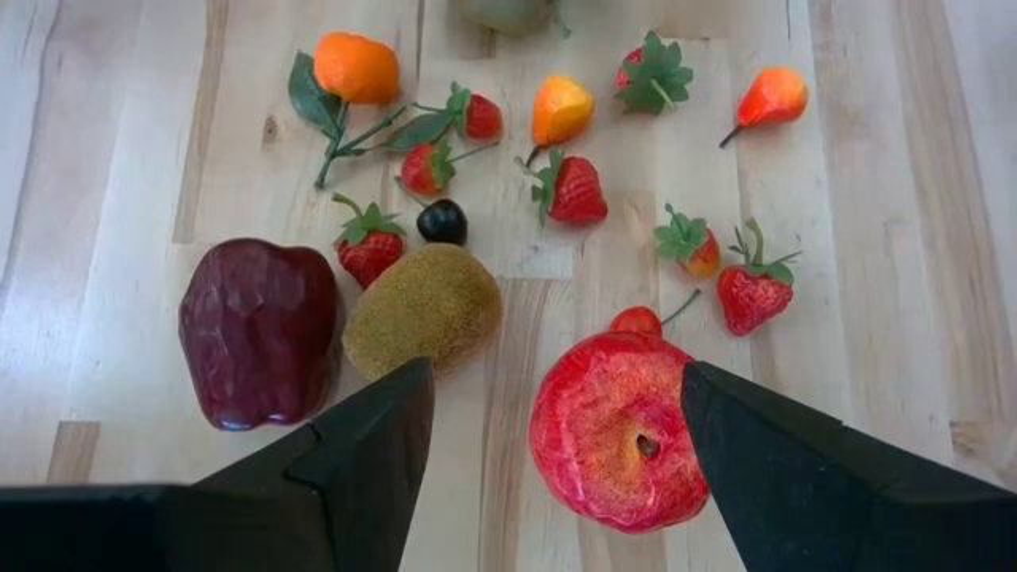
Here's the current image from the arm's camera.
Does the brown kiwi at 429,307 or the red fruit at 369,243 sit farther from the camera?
the red fruit
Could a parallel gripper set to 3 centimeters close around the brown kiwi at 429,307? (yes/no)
no
